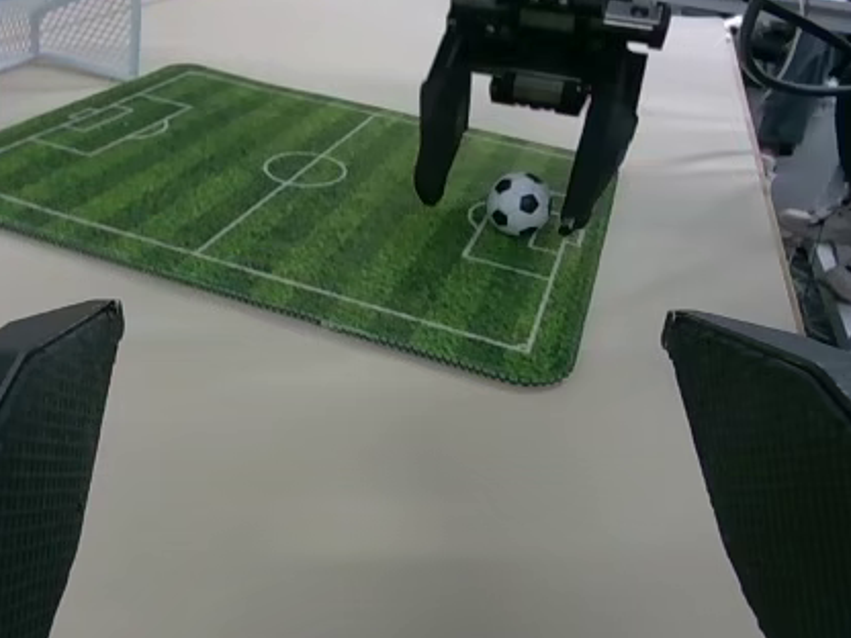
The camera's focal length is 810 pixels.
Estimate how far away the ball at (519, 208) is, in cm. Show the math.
Real size: about 2.2 cm
Edges: (519, 172), (519, 236)
Size in pixels = 236 - 172 = 64 px
Depth = focal length * real size / size in pixels = 810 * 2.2 / 64 = 27.8 cm
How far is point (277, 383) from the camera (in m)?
0.195
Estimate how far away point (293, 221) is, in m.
0.267
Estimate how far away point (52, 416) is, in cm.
7.7
